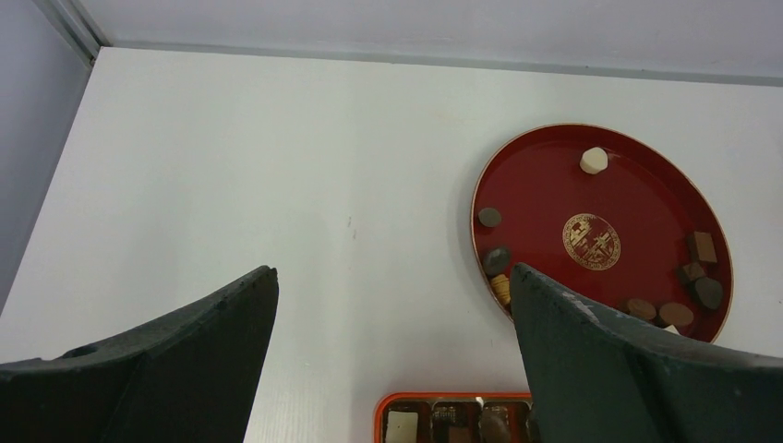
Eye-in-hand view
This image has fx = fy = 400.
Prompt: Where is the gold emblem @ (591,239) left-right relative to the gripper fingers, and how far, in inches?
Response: right 9.0 inches

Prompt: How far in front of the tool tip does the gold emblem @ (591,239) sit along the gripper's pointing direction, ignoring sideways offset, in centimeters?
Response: ~19.7 centimeters

